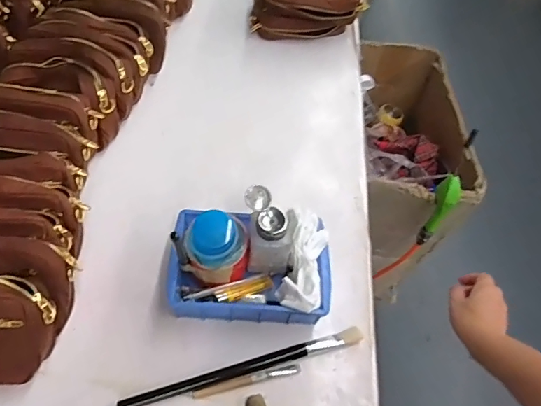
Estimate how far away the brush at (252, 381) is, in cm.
51.8
